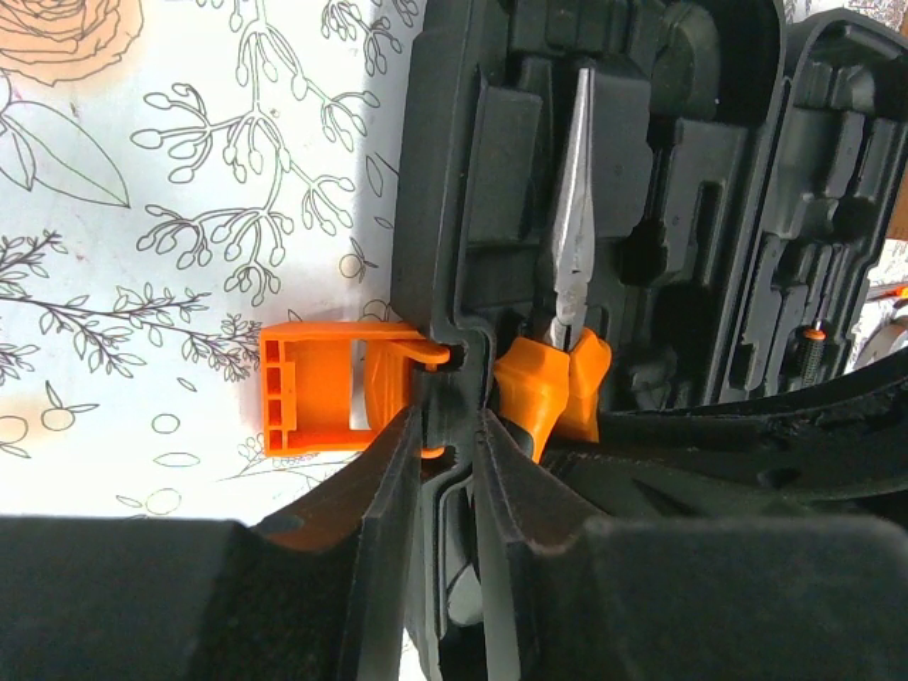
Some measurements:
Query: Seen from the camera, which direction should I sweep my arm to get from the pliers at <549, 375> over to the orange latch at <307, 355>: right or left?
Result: Left.
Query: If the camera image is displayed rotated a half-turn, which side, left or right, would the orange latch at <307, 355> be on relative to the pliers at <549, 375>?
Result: Right.
